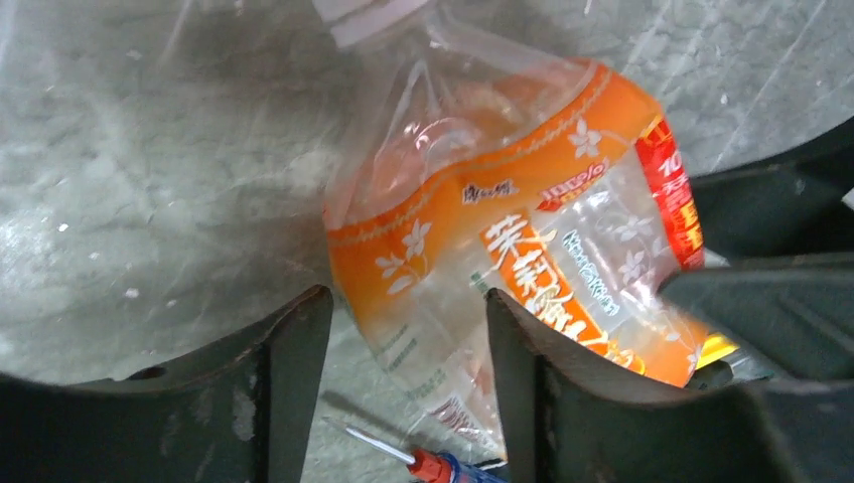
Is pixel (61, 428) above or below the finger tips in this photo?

Below

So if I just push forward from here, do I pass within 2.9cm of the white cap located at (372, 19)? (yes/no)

No

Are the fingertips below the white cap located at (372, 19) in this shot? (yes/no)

Yes

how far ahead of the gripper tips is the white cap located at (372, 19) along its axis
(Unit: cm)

Approx. 5.7cm

